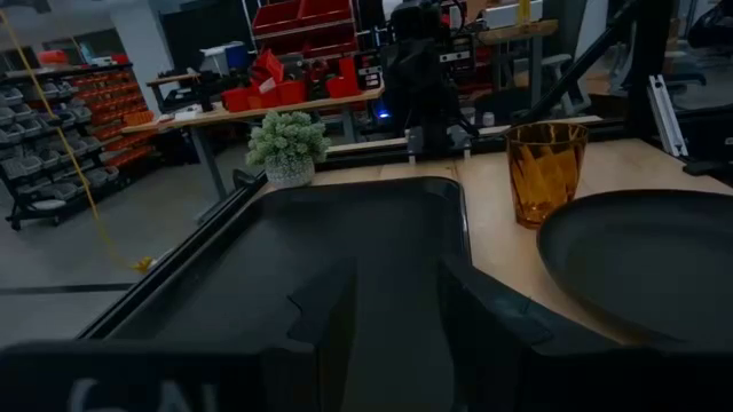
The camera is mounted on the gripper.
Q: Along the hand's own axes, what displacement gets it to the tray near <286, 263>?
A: left: 4.5 inches / down: 6.5 inches / forward: 12.4 inches
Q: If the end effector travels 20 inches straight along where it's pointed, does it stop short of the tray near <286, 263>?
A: no
